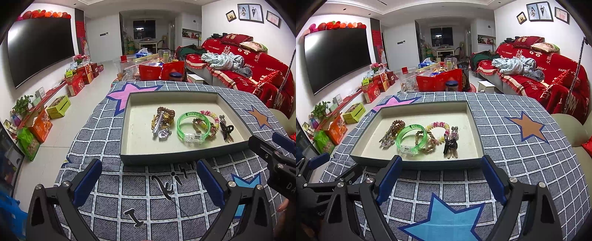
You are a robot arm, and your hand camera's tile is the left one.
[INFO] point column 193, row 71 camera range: 1.967 meters.
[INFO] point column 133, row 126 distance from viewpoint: 0.259 meters.
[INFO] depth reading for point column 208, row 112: 0.277 meters.
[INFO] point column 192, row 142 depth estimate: 0.217 meters.
